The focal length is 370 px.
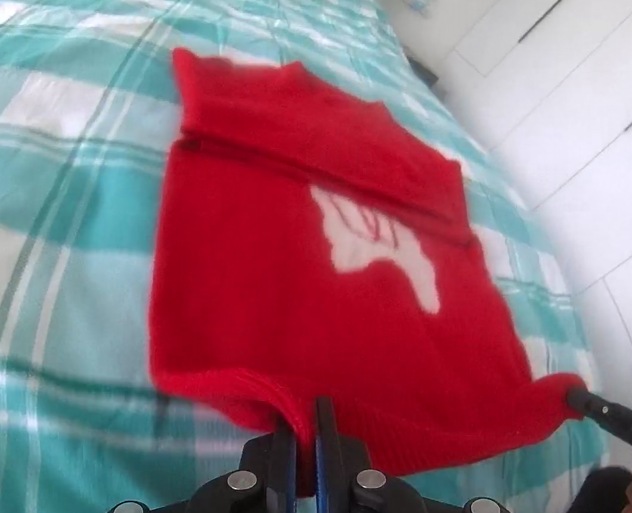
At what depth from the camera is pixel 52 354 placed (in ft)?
0.405

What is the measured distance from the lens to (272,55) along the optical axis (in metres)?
0.431

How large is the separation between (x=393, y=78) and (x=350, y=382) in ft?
2.365

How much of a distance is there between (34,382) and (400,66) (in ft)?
3.642

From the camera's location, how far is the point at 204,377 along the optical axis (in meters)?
0.130

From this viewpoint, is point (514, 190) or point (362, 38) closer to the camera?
point (514, 190)

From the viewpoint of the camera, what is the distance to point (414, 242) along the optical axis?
1.080 feet

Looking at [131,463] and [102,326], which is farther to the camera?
[102,326]

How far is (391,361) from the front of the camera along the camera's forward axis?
213 millimetres

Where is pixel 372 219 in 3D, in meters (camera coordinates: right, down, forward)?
(0.048, -0.032, 0.313)

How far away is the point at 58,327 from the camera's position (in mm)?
132

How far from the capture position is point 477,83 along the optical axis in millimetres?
1625

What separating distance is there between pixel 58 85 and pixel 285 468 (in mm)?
315

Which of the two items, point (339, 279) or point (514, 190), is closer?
point (339, 279)

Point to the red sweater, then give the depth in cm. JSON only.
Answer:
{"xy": [306, 286], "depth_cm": 21.6}

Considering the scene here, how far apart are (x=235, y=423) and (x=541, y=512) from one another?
1.033ft

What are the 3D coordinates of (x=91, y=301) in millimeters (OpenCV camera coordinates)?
(-106, 18, 150)

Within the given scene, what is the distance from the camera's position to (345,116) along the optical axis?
41.6 cm
